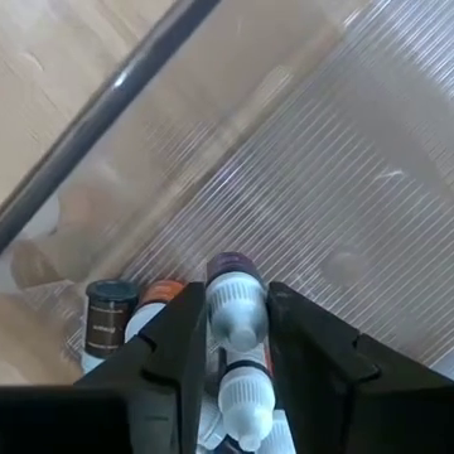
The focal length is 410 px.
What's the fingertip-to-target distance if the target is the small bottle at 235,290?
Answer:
The small bottle at 235,290 is 8 millimeters away.
